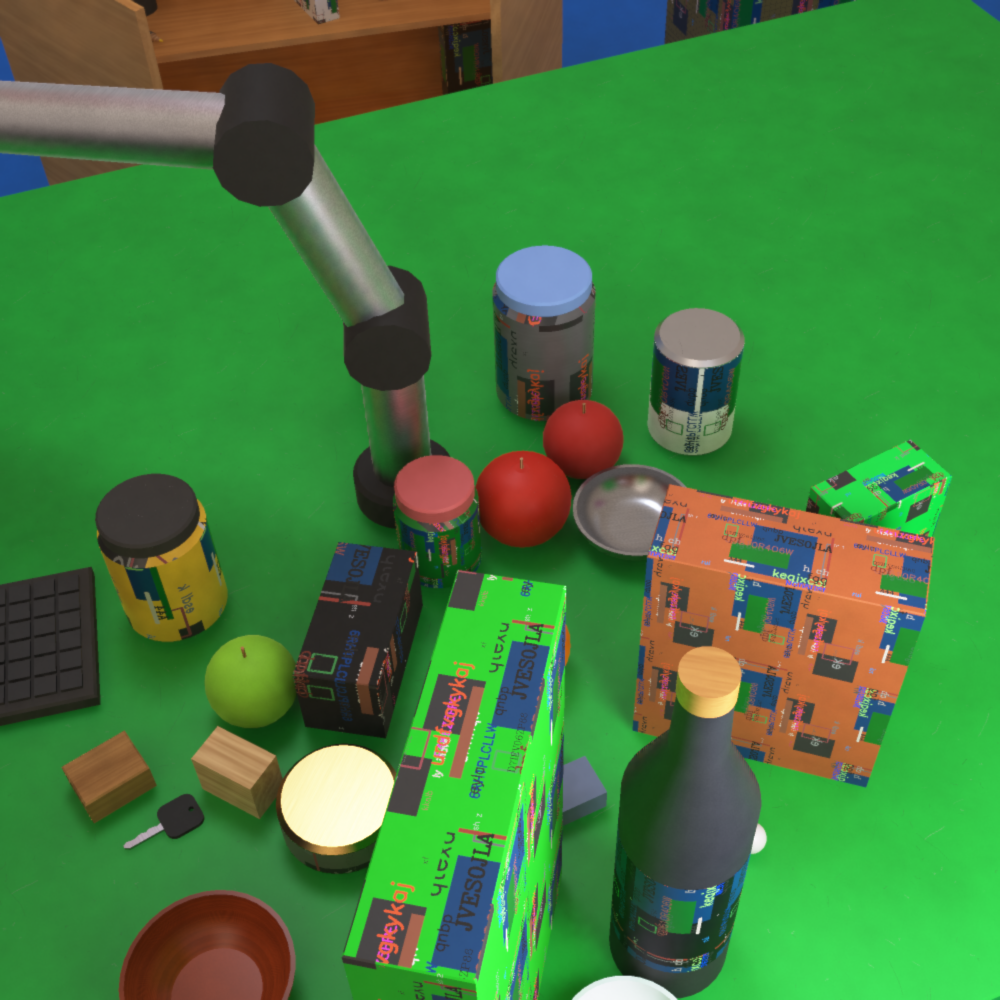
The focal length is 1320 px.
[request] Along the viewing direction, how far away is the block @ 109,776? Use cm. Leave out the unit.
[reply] 91.6
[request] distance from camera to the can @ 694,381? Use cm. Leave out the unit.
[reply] 107.6
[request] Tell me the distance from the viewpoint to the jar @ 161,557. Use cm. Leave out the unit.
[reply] 95.4
